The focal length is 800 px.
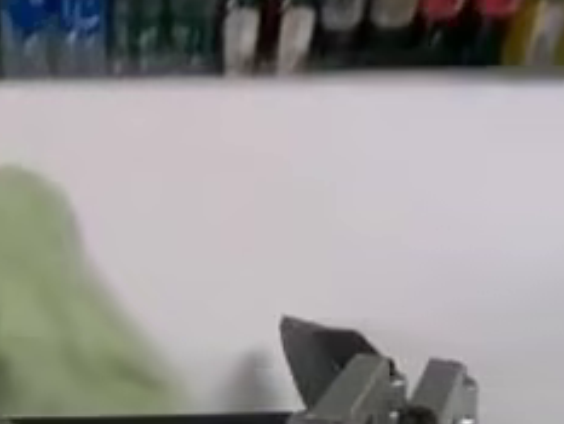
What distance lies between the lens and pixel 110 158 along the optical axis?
300 mm

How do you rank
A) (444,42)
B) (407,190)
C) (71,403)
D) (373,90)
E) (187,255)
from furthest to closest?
(444,42)
(373,90)
(407,190)
(187,255)
(71,403)

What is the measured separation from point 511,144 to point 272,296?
0.135 metres

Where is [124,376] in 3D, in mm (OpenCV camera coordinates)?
(-45, 46, 225)

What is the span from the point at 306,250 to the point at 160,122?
0.088m

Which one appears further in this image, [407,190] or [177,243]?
[407,190]

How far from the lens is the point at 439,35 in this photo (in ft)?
3.831

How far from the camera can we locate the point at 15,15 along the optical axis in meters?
1.008

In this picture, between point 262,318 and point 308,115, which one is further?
point 308,115

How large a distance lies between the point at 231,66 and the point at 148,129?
80.6 centimetres

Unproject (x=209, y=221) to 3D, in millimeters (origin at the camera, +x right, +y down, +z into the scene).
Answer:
(-26, 3, 280)

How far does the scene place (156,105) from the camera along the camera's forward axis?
33.2cm

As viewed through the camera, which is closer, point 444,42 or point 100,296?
point 100,296

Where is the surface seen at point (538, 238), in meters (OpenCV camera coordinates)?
(0.084, 0.008, 0.298)

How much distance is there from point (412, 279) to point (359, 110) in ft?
0.325

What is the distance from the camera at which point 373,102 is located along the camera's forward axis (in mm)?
354

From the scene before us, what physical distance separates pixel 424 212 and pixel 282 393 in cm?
10.0

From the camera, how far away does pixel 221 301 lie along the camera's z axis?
252 mm

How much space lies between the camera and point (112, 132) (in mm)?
314

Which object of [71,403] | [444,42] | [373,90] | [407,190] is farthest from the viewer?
[444,42]

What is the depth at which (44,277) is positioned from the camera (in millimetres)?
247

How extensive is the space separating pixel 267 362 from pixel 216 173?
0.292ft

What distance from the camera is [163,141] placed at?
313 mm
